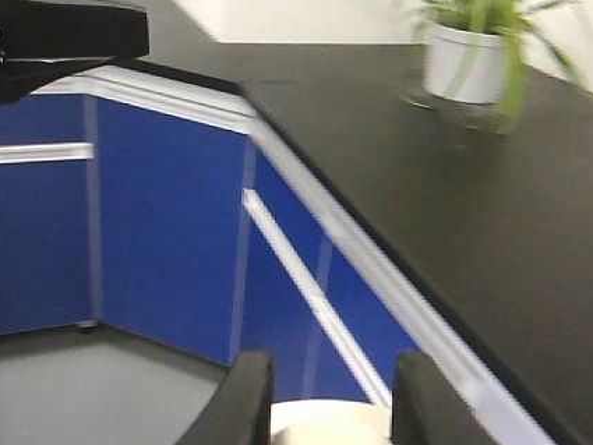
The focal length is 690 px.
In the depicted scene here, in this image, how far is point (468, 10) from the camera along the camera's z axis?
119.8cm

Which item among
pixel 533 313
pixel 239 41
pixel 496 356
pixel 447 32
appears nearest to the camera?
pixel 496 356

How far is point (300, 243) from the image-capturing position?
1.11 meters

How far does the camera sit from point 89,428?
1.43 m

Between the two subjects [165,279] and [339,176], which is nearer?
[339,176]

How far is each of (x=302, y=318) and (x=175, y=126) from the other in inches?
18.24

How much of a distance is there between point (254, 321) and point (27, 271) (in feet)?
1.69

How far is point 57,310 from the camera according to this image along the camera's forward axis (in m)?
1.59

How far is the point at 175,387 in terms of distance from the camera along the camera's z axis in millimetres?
1570

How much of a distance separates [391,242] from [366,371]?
0.23 metres

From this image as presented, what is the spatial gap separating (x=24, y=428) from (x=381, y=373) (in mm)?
881

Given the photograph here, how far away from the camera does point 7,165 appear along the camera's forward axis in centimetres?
138.2

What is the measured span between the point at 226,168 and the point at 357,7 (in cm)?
50.5

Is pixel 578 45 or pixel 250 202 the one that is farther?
pixel 578 45

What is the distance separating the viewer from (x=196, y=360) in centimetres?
163.9

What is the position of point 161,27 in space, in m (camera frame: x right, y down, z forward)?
(-0.295, -0.430, 1.553)

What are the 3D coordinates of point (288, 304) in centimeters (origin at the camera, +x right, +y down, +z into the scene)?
(-1.3, 14.2, 118.7)

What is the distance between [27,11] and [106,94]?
43.17 inches

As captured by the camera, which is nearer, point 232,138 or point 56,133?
point 232,138

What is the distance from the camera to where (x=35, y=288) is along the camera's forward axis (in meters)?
1.54

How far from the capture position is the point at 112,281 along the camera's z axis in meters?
1.60

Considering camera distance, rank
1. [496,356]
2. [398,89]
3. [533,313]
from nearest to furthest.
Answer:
[496,356] < [533,313] < [398,89]

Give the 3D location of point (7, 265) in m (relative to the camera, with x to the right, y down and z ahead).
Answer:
(-0.603, 0.091, 1.492)
